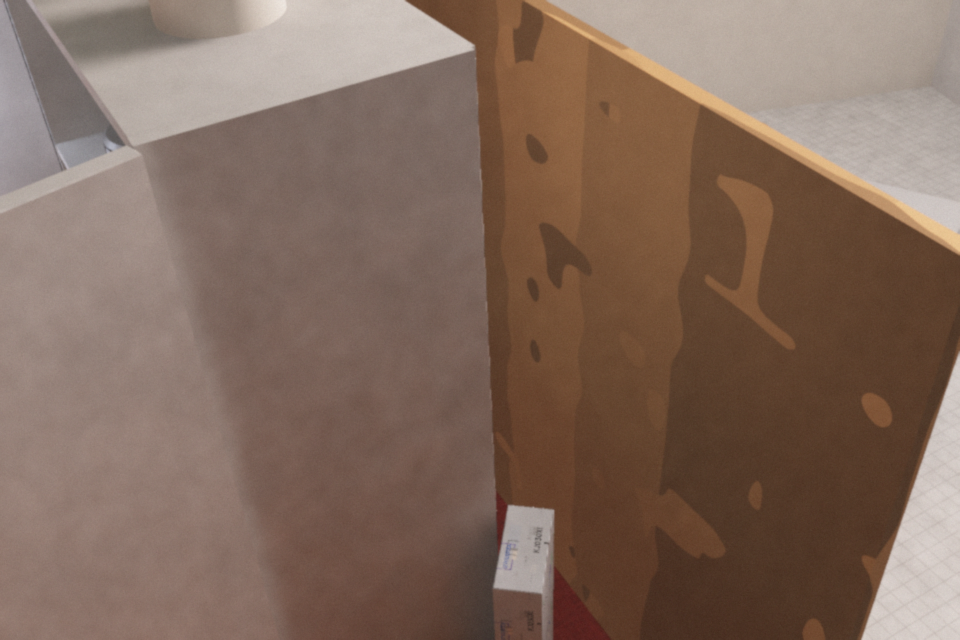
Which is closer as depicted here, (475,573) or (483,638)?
(475,573)

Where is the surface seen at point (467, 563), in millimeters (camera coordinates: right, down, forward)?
(-11, 206, 840)

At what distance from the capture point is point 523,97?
1158 millimetres

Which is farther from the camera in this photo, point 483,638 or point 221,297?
point 483,638

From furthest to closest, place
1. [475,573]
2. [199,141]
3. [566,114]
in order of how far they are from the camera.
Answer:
[566,114] > [475,573] > [199,141]

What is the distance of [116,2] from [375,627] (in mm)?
515

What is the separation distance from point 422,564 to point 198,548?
21.9cm

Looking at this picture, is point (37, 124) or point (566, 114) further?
point (566, 114)

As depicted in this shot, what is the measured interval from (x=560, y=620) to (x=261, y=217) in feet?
1.88

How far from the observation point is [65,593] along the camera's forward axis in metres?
0.58

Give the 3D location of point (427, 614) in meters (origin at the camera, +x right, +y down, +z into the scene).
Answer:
(-0.045, 0.252, 0.849)

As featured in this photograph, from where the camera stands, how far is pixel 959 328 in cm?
71.7

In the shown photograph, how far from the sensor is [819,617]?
38.56 inches

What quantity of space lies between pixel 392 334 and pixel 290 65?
18.6 centimetres

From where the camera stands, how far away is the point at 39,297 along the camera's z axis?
0.49 metres

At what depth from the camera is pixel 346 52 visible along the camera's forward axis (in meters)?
0.58

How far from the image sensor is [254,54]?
0.58m

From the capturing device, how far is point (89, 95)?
91.4cm

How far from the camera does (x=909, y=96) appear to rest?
3773 mm

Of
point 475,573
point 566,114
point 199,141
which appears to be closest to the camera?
point 199,141

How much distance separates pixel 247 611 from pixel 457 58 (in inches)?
16.21

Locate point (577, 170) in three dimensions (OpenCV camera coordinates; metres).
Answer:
(0.108, -0.166, 1.104)

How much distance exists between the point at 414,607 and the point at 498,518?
0.25m
